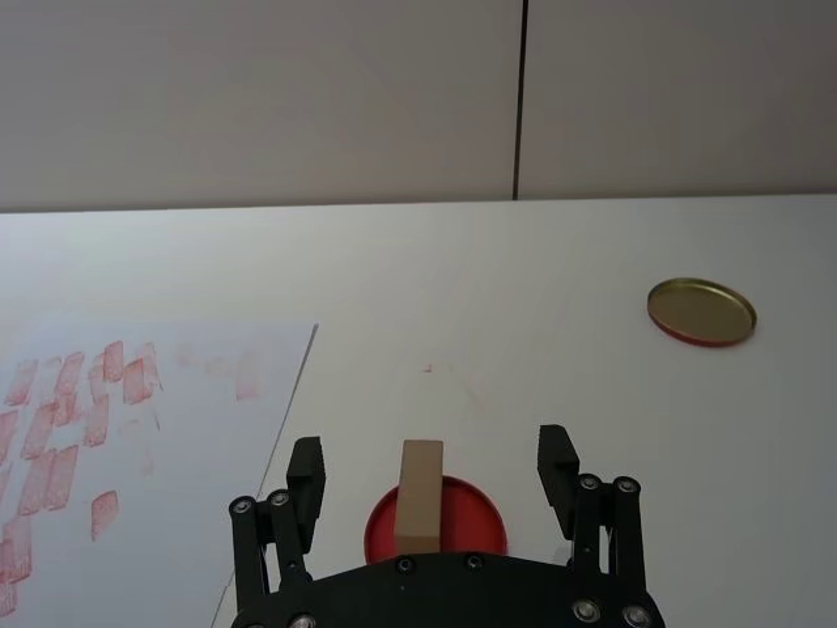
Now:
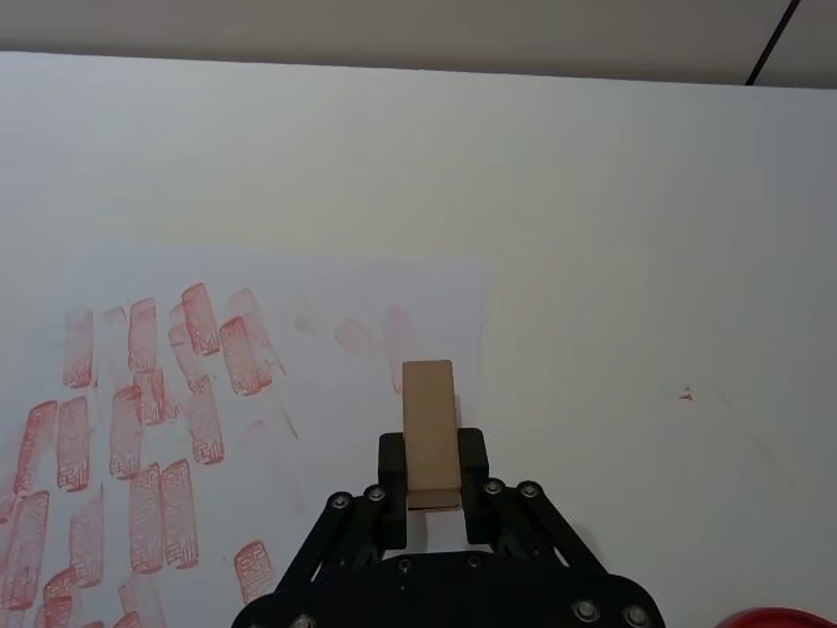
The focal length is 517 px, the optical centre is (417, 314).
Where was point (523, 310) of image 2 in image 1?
[336, 347]
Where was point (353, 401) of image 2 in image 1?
[205, 404]
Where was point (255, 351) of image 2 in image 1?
[145, 378]
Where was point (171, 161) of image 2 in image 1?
[120, 273]
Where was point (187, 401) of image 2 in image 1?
[89, 409]
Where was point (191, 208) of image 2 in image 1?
[126, 299]
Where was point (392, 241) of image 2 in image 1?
[258, 312]
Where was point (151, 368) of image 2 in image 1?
[69, 391]
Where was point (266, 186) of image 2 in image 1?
[181, 284]
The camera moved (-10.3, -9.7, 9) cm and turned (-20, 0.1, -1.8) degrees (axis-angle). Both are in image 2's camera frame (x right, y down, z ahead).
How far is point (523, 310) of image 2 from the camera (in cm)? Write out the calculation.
In image 1: (336, 347)
Lens distortion: small
Without the rotation = (336, 347) rotated by (20, -0.1, 1.8) degrees = (334, 160)
Disparity in x = 334 - 523 = -189 px
Pixels from centre = 334 - 417 = -83 px
Depth = (focal length * move right - pixels from centre * move ahead) / disparity = (517 * (-10.3) - (-83) * 9) / (-189) = (-5325.1 - (-747)) / (-189) = -4578.1 / (-189) = 24.2 cm
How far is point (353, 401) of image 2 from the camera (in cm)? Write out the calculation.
In image 1: (205, 404)
Lens distortion: small
Without the rotation = (205, 404) rotated by (20, -0.1, 1.8) degrees = (203, 215)
Disparity in y = 215 - 401 = -186 px
Pixels from centre = 215 - 314 = -99 px
Depth = (focal length * move down - pixels from centre * move ahead) / disparity = (517 * (-9.7) - (-99) * 9) / (-186) = (-5014.9 - (-891)) / (-186) = -4123.9 / (-186) = 22.2 cm
